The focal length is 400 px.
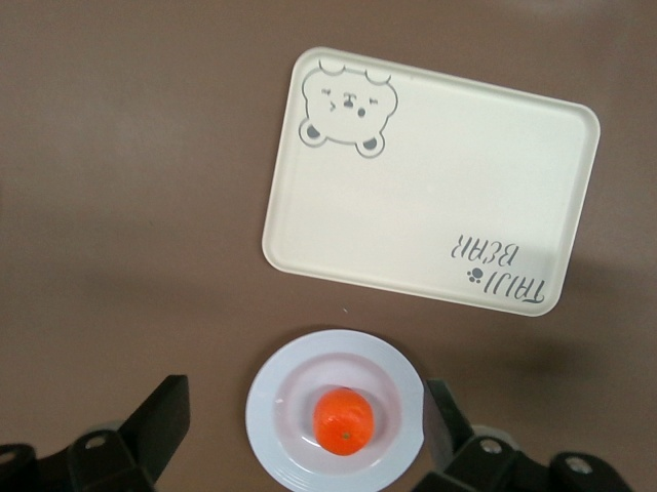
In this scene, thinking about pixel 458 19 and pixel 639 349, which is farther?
pixel 639 349

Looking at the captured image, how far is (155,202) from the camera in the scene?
48.1 cm

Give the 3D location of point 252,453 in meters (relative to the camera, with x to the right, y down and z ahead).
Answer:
(-0.105, 0.267, 0.519)

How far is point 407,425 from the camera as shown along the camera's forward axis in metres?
0.498

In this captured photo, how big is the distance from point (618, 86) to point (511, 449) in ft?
1.799

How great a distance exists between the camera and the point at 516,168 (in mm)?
489

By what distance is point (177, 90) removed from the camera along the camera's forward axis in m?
0.469

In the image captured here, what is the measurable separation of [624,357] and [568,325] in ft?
0.296

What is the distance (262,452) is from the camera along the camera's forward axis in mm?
487

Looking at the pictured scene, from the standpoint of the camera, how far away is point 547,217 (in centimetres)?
49.7

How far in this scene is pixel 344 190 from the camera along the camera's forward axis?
484 mm

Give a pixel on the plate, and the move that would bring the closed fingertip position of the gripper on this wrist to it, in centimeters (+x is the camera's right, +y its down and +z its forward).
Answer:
[272, 411], offset (-6.2, 13.6, 32.4)

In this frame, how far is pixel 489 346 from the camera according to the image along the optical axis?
0.512m

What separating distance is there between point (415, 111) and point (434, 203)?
0.373ft

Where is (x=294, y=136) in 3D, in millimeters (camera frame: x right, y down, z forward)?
(-45, -136, 476)

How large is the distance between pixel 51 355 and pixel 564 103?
709 millimetres
